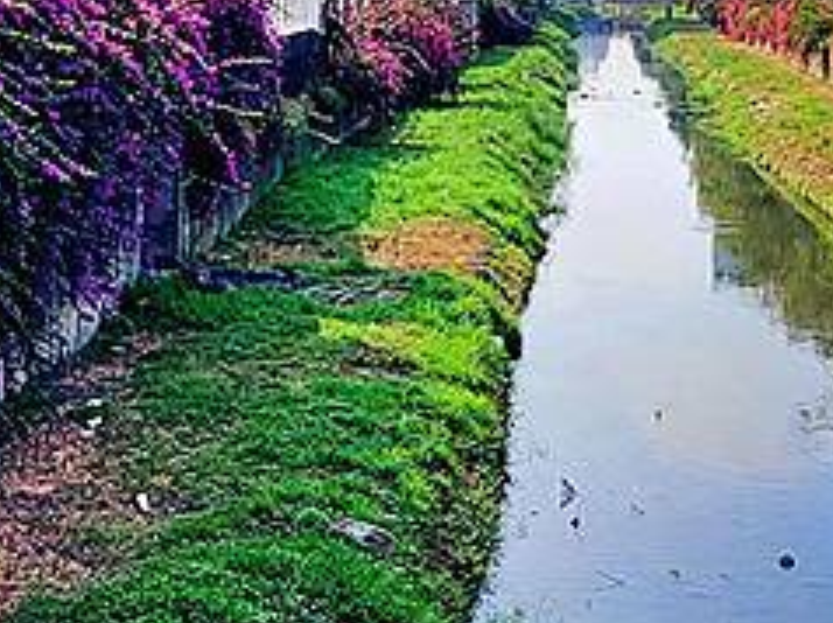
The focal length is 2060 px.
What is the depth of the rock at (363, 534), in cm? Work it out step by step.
Opposite edges: (331, 526), (395, 544)
True size ≈ 35.5 cm
Size in pixels = sqrt((395 - 331)^2 + (544 - 526)^2) = 66 px
Distance from the camera = focal length * true size / size in pixels = 2060 * 35.5 / 66 = 1108.0 cm
